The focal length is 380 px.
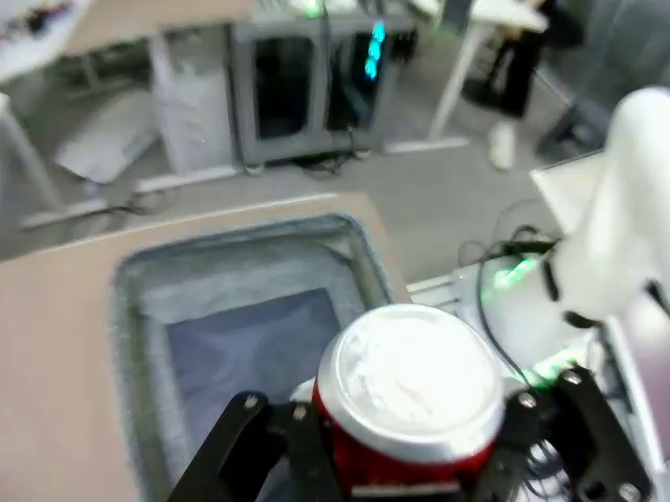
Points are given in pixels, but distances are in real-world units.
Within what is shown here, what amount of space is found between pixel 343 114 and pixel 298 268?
1.309 metres

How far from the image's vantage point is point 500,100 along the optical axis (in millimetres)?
2018

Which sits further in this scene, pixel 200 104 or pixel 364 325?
pixel 200 104

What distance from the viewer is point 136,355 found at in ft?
0.921

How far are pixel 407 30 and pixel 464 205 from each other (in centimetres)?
82.0

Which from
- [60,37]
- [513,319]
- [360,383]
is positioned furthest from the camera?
[60,37]

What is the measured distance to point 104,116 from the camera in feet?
5.318

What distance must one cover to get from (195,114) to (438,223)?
110.3 cm

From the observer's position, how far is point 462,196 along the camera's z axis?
168.5 cm

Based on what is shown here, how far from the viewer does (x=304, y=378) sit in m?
0.327

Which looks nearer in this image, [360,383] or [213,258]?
[360,383]

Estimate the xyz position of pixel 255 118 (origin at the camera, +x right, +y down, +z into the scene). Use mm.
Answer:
(-311, -544, 1408)

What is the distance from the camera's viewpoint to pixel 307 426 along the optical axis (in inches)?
3.77

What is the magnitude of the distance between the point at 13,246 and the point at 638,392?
2.115 meters

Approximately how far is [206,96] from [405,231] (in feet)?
3.175

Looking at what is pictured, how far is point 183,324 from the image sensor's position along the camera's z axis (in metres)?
0.335

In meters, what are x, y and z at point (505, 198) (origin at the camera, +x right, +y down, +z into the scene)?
(0.834, -0.287, 1.721)

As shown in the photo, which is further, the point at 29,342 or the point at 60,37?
the point at 60,37

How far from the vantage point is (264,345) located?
33.9cm

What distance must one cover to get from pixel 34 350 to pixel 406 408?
40.0cm

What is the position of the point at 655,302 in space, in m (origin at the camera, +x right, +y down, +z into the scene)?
(0.577, 0.083, 0.503)

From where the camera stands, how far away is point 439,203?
5.386ft

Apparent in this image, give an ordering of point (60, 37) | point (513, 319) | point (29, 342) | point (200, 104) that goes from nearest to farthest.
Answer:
point (29, 342), point (513, 319), point (60, 37), point (200, 104)
